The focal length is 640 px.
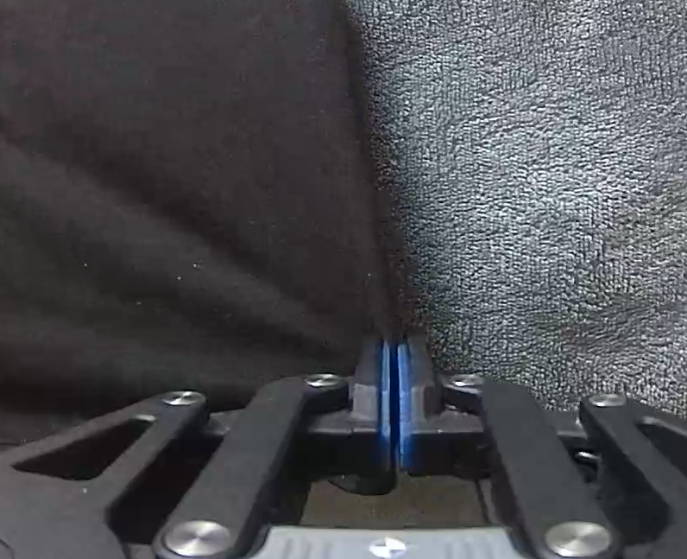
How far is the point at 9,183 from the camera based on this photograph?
0.273 m

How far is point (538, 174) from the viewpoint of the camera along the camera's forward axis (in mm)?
175

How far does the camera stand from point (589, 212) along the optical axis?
16.9 cm

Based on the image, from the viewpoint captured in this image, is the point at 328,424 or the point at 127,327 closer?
the point at 328,424

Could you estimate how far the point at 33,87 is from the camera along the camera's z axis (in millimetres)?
269

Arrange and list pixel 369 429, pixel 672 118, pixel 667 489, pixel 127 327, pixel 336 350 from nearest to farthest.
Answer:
pixel 667 489 < pixel 369 429 < pixel 672 118 < pixel 336 350 < pixel 127 327

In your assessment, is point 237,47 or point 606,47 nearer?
point 606,47

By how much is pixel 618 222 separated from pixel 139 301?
0.547 feet

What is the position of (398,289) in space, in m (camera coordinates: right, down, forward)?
(0.016, 0.003, 0.193)

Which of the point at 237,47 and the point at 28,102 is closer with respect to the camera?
the point at 237,47

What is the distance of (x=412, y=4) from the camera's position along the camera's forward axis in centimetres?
18.9

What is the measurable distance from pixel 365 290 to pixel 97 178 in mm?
126

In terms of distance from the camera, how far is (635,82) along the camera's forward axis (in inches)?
6.39

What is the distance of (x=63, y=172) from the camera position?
0.836 feet

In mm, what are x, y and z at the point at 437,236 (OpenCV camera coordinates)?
(27, -13, 188)

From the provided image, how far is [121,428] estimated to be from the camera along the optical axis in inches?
3.27

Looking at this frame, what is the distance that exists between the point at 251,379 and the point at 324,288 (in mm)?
38

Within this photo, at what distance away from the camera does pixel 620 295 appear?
16.7 centimetres

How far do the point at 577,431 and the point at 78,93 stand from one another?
24.2 centimetres

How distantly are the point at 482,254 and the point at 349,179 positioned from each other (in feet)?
0.151

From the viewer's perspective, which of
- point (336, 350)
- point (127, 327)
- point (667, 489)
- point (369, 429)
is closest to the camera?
point (667, 489)

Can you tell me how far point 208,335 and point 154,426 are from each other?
13.4 cm

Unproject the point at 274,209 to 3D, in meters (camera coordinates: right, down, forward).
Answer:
(-0.022, -0.022, 0.206)
